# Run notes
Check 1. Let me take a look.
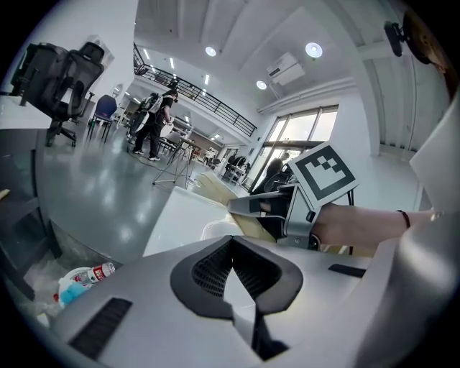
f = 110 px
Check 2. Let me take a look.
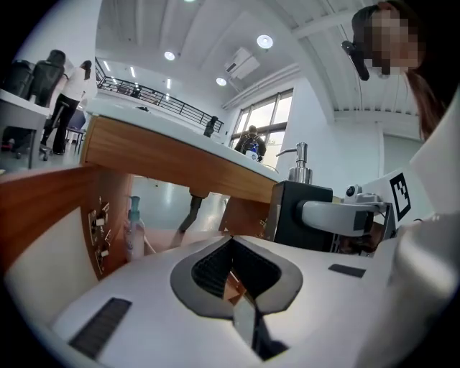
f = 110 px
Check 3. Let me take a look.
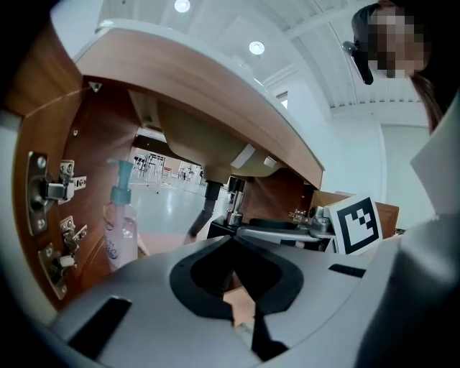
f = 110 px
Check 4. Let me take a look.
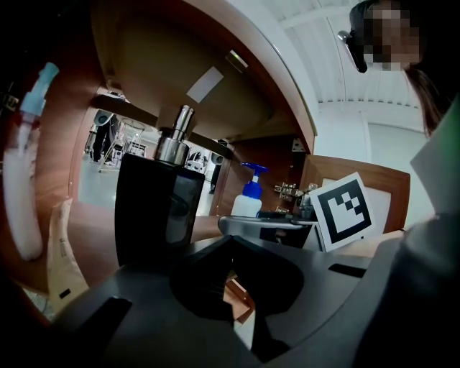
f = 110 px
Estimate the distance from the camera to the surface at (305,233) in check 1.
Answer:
0.3 feet
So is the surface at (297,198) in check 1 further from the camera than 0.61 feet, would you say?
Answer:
no
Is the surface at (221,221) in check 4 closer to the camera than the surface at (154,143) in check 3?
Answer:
yes
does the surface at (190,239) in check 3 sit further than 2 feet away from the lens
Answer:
no
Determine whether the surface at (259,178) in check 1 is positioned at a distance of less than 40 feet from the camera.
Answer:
yes
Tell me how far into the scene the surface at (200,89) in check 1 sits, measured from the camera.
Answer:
14.8 feet
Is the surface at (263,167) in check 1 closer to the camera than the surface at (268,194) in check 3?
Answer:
no
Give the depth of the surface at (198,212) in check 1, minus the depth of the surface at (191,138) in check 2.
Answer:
0.3 feet
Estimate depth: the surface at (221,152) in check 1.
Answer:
24.4 feet
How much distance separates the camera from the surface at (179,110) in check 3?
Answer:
0.5 feet
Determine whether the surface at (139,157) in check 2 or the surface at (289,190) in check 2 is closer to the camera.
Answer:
the surface at (289,190) in check 2
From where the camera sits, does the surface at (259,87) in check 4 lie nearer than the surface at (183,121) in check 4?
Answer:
no
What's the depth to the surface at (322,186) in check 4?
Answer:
0.7 feet
